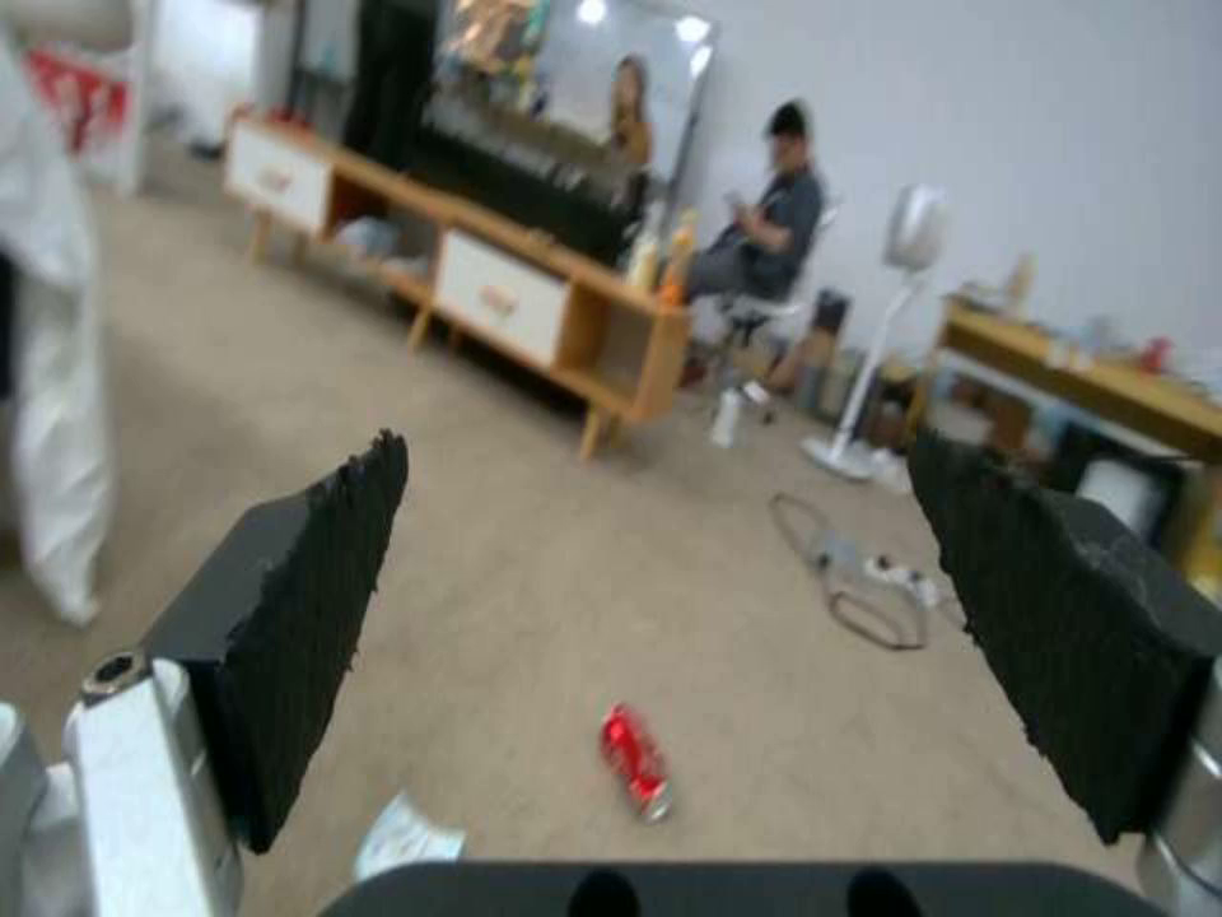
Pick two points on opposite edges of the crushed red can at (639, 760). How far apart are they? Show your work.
Real span ≈ 6.2 cm
Edges: (617, 774), (658, 749)
Span in the image = √((658 - 617)² + (774 - 749)²) = 48 px
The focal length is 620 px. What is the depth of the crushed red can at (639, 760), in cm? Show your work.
Depth = focal length × real span / span in the image = 620 × 6.2 / 48 = 80.1 cm
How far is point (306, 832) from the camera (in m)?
0.644
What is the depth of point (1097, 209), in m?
3.636
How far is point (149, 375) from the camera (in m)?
1.310
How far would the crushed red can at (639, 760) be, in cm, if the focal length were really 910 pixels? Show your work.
Depth = focal length × real span / span in the image = 910 × 6.2 / 48 = 117.5 cm
